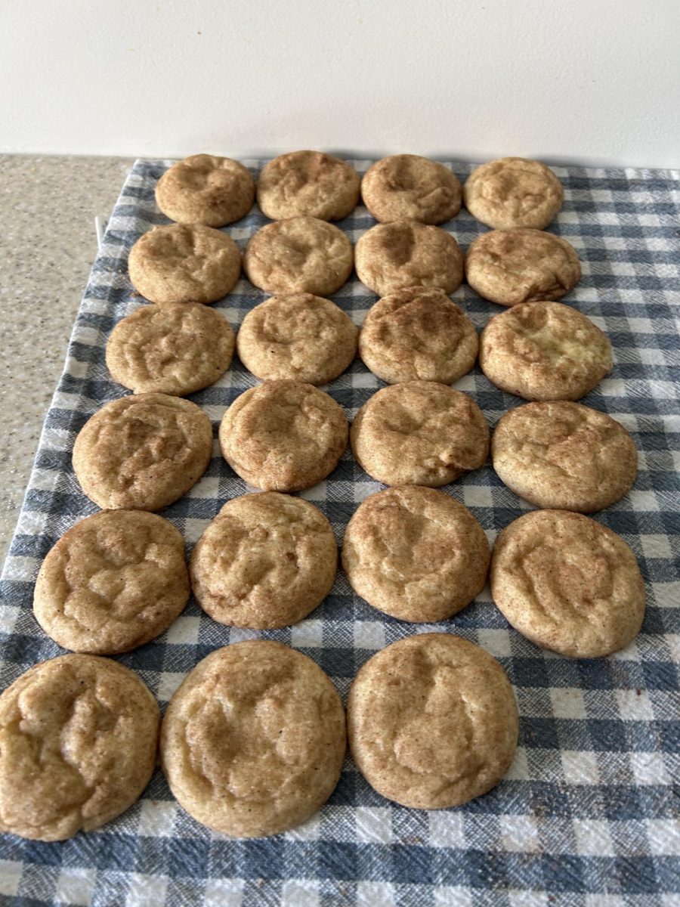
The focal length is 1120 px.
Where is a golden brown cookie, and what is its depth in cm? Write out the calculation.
Pixel: (253, 739)
Opposite edges: (224, 831), (284, 647)
Apparent size = √((284 − 224)² + (831 − 647)²) = 194 px
Actual size ≈ 7.2 cm
Depth = focal length × actual size ÷ apparent size = 1120 × 7.2 ÷ 194 = 41.6 cm
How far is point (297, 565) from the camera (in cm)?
45.6
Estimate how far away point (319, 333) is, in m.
0.530
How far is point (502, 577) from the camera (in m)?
0.457
